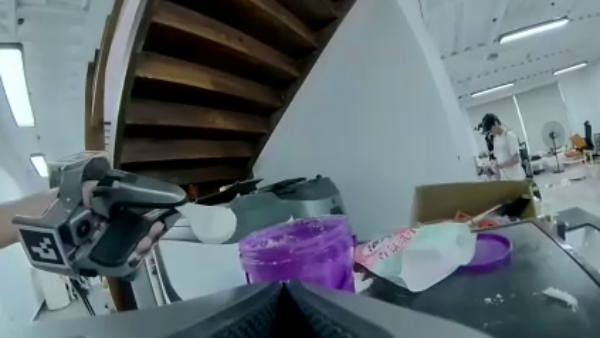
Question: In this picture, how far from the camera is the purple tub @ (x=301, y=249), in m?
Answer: About 0.238 m.

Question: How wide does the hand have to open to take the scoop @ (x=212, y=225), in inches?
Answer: About 2.0 in.

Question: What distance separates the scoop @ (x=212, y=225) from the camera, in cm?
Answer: About 20.5 cm.

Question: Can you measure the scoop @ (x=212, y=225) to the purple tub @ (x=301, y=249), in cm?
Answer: About 10.3 cm.

